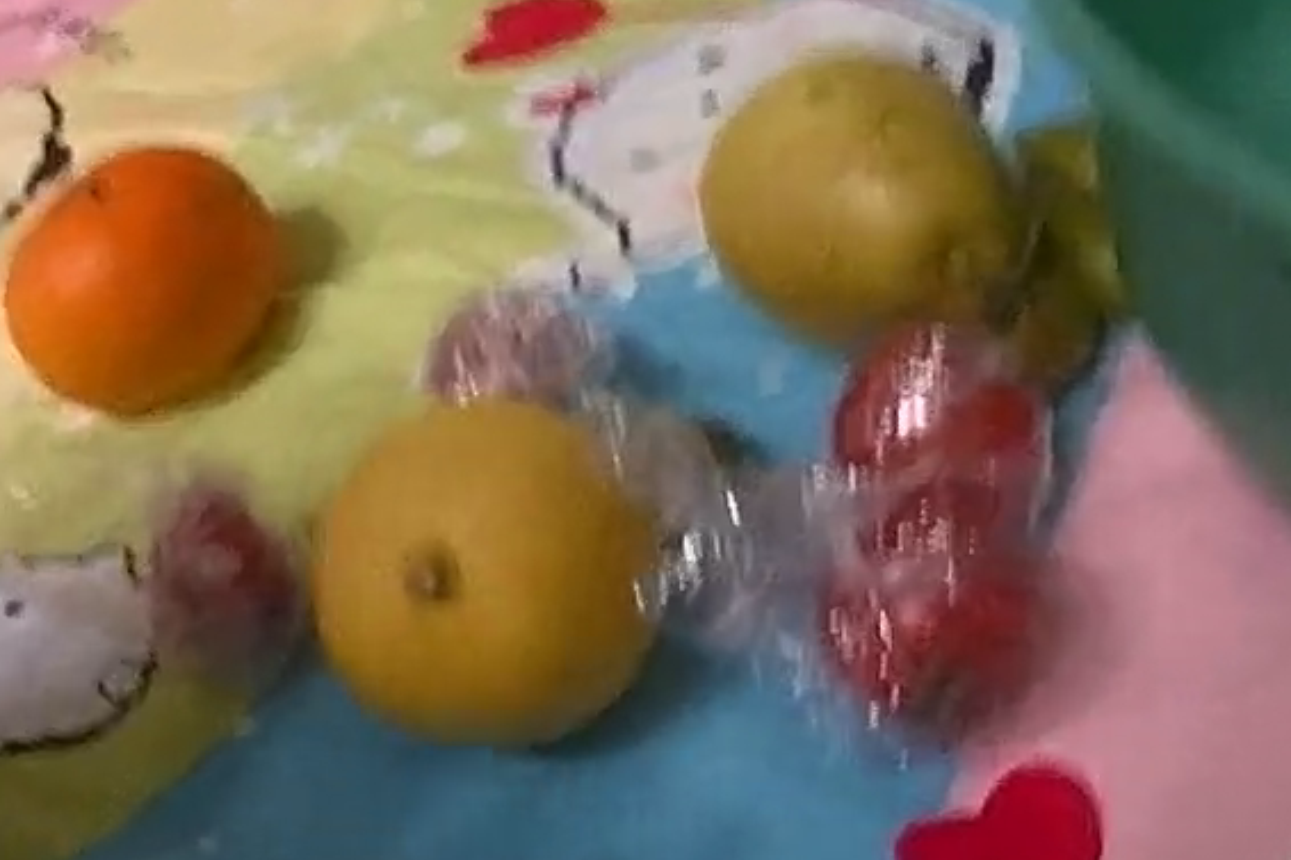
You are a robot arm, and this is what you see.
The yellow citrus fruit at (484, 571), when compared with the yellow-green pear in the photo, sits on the left.
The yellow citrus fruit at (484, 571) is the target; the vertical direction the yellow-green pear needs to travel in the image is down.
